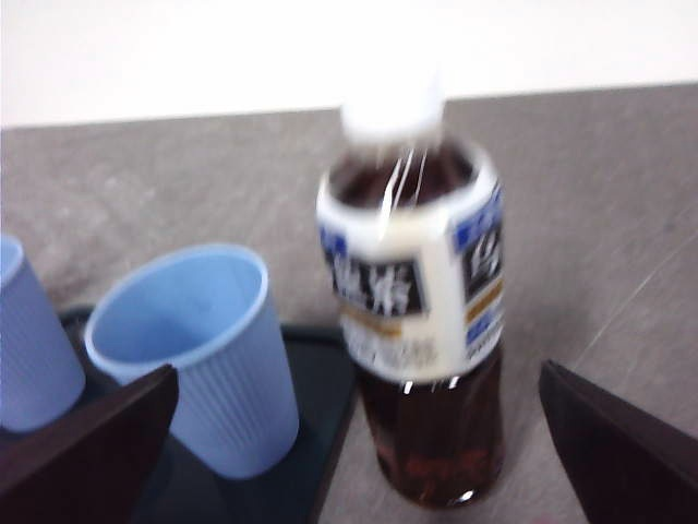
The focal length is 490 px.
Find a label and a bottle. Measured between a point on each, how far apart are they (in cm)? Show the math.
Label: at (418, 284), depth ~ 15.2 cm
Bottle: at (410, 201), depth ~ 14.3 cm
Difference in the image plane ~ 2.5 cm
Depth difference = 15.2 - 14.3 = 0.9 cm
Straight-line distance = sqrt(difference in the image plane**2 + depth difference**2) = sqrt(2.5**2 + 0.9**2) = 2.7 cm
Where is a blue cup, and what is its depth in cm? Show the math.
Position in the image: (194, 311)
Edge pixels: (135, 273), (298, 420)
Span in the image = sqrt((298 - 135)**2 + (420 - 273)**2) = 219 px
Physical span ~ 11.1 cm
Depth = focal length * physical span / span in the image = 490 * 11.1 / 219 = 24.8 cm
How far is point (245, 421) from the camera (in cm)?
22.3
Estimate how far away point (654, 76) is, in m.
0.532
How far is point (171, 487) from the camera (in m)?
0.251
